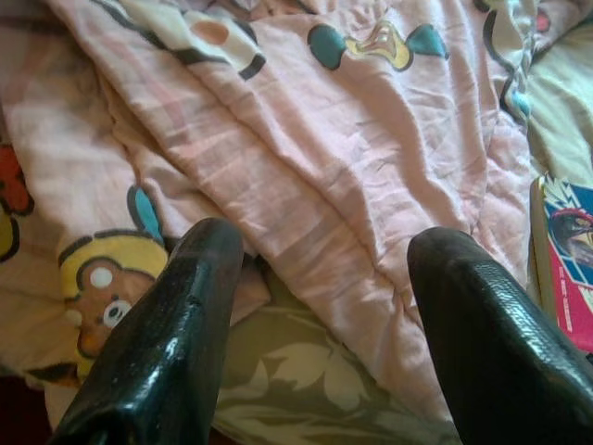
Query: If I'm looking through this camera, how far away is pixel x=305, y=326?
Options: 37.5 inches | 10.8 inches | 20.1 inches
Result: 10.8 inches
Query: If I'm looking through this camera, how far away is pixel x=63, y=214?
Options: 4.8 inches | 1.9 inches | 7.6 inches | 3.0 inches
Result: 7.6 inches
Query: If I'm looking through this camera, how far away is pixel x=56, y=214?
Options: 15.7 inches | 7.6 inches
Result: 7.6 inches
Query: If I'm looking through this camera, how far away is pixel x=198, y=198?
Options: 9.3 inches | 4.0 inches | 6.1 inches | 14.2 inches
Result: 9.3 inches
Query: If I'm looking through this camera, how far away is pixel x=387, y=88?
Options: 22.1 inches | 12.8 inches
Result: 12.8 inches
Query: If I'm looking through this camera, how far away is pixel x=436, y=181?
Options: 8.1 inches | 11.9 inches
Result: 11.9 inches
